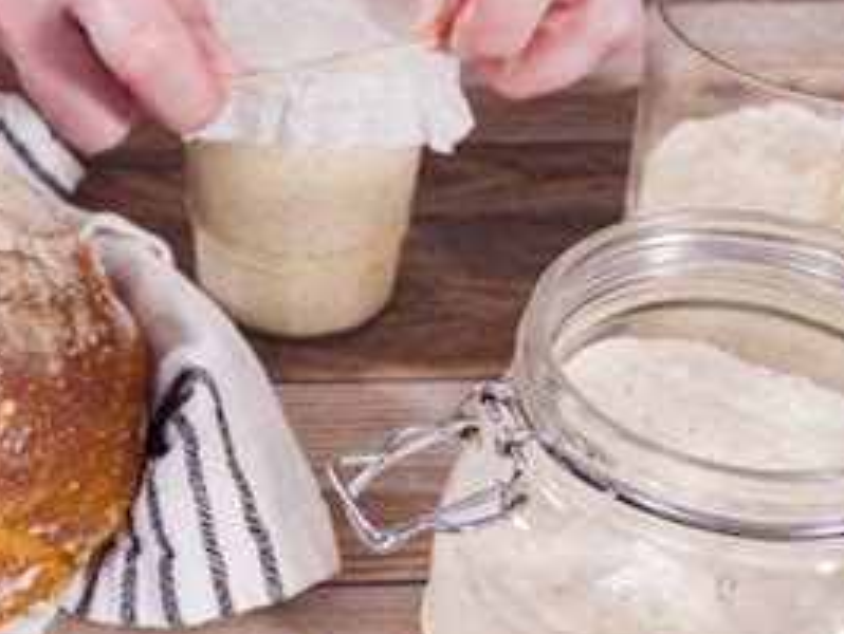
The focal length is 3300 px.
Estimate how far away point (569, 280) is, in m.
1.00
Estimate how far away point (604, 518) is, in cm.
97.5
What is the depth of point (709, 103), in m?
1.20
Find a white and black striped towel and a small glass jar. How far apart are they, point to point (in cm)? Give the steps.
White and black striped towel: at (204, 410), depth ≈ 115.3 cm
Small glass jar: at (299, 229), depth ≈ 122.9 cm
Gap in the image plane ≈ 7.3 cm
Depth gap = 122.9 - 115.3 = 7.6 cm
Total distance = sqrt(gap in the image plane^2 + depth gap^2) = sqrt(7.3^2 + 7.6^2) = 10.5 cm
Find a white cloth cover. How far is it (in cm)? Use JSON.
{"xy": [328, 52], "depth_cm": 118.2}
